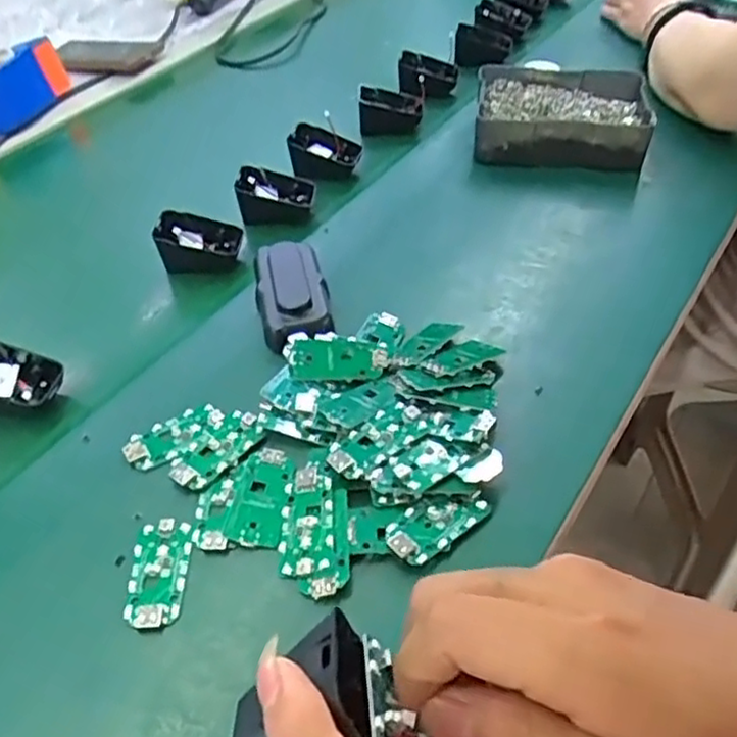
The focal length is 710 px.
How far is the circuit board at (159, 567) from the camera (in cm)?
38.9
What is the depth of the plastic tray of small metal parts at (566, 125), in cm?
69.2
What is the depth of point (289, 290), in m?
0.515
